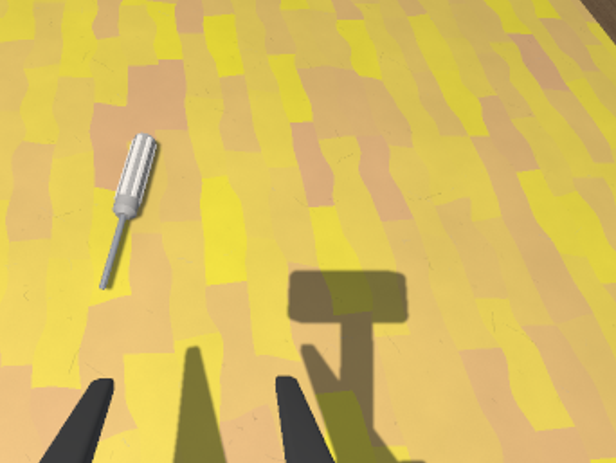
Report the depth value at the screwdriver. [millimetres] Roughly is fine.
Roughly 257 millimeters
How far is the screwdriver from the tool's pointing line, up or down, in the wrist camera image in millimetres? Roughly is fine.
Up: 15 millimeters
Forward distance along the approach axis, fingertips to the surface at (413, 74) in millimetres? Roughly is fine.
Roughly 267 millimeters
